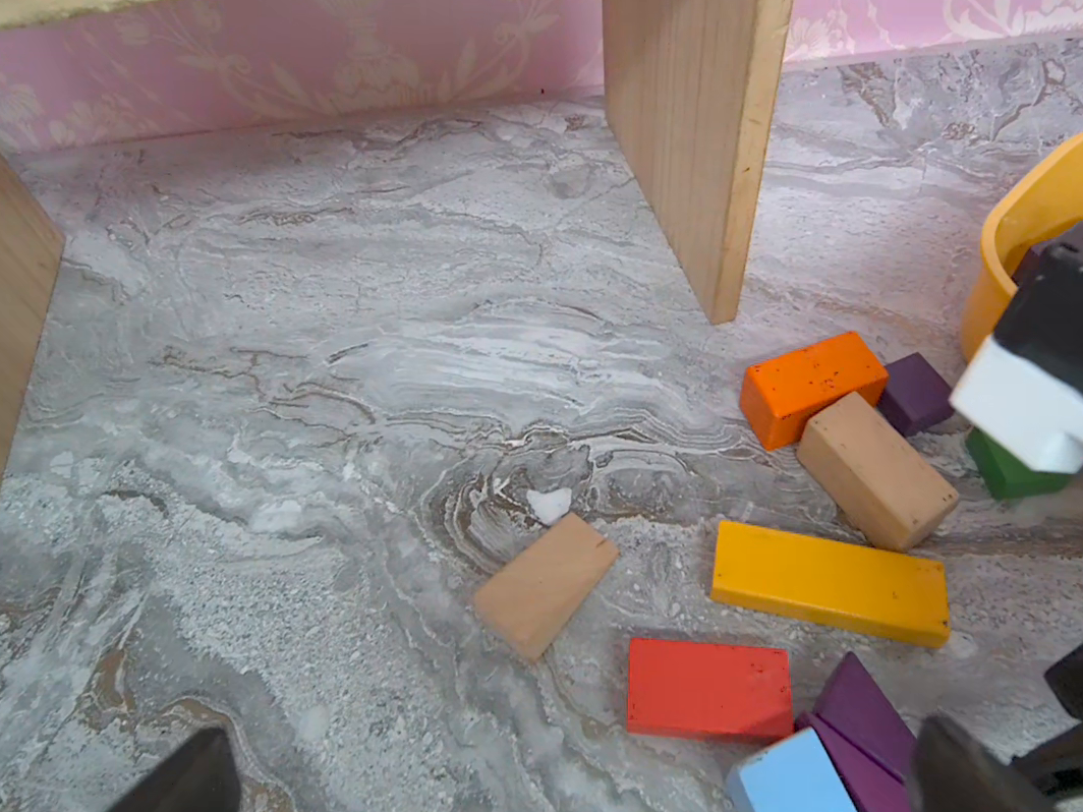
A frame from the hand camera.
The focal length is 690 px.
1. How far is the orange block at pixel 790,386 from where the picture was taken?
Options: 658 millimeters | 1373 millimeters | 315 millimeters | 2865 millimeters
315 millimeters
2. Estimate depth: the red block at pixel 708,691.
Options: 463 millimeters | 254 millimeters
254 millimeters
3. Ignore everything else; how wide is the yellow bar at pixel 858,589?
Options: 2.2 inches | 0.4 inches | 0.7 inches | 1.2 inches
1.2 inches
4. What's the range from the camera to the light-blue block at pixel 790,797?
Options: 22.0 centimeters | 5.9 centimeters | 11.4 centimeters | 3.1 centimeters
22.0 centimeters
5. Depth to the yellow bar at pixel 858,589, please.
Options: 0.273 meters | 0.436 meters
0.273 meters
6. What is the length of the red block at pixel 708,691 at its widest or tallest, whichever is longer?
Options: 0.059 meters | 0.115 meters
0.059 meters
